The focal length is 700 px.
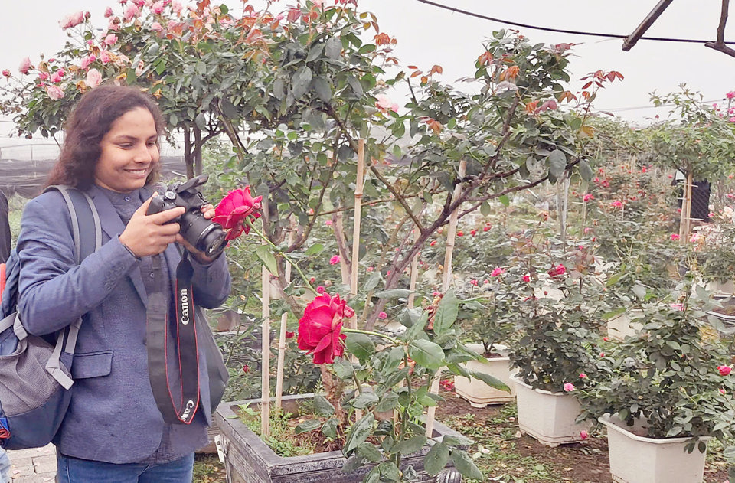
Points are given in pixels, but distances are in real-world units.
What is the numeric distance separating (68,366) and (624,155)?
7.71 meters

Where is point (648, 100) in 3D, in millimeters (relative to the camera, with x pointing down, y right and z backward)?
(-1387, 2770, -6852)

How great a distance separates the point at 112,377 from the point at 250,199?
41 centimetres

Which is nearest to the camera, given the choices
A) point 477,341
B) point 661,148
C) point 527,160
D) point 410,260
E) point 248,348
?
point 527,160

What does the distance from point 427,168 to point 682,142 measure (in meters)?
4.93

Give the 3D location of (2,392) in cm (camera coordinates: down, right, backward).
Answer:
(27, -65, -123)

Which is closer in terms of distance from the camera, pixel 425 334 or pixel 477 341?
pixel 425 334

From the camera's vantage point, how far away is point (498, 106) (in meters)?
1.93

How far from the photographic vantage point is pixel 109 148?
1.33m

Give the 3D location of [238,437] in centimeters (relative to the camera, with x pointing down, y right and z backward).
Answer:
(58, -38, -204)

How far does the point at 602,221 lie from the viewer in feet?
17.9

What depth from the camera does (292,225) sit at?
2590 millimetres

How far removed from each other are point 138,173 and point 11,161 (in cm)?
372

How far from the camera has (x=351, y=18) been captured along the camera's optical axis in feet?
6.04

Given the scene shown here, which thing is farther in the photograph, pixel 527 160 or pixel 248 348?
pixel 248 348

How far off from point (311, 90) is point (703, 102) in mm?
5800

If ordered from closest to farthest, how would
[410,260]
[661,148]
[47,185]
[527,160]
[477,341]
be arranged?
[47,185] → [527,160] → [410,260] → [477,341] → [661,148]

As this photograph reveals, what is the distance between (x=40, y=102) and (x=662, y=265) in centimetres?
404

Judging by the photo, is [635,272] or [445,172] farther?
[635,272]

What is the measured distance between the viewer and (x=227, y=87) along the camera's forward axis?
208 cm

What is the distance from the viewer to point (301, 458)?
182 centimetres

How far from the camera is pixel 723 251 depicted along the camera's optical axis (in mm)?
5688

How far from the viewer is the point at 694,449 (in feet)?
8.21
